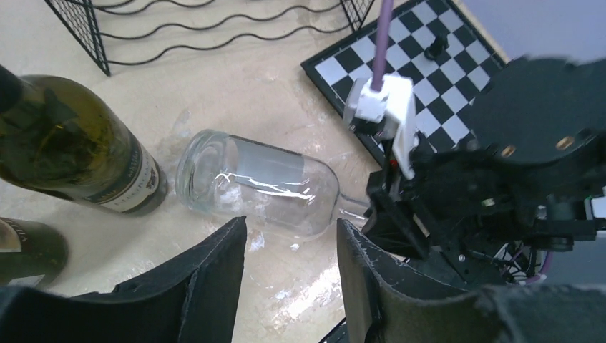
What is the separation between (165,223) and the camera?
36.8cm

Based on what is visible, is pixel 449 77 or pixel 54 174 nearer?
pixel 54 174

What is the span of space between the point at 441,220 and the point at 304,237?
0.189 m

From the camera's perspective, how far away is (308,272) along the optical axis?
15.29 inches

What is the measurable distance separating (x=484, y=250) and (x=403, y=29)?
14.26 inches

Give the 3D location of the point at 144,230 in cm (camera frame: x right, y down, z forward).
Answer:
(-18.6, 6.9, 36.2)

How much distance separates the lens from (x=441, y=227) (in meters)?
0.252

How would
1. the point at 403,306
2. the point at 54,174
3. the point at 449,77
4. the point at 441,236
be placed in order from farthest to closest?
the point at 449,77
the point at 441,236
the point at 54,174
the point at 403,306

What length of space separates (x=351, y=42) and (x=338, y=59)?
0.040 meters

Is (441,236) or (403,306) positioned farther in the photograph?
(441,236)

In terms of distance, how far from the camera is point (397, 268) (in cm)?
8.6

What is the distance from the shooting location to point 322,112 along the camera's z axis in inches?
17.67

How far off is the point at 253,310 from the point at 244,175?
0.532 feet

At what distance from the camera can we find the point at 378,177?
24.3 cm

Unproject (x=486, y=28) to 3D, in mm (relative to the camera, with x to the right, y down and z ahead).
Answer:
(352, -274, 579)

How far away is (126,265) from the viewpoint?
0.349 meters

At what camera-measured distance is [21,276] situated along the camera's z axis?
0.268 m

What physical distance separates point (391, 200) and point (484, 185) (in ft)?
0.218

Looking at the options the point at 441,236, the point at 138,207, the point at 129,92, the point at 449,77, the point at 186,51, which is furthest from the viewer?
the point at 449,77

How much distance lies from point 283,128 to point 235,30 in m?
0.166

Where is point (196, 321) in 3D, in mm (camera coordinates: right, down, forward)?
(-28, 39, 79)

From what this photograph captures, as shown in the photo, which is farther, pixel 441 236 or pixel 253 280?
pixel 253 280

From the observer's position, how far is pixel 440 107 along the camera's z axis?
1.542 ft
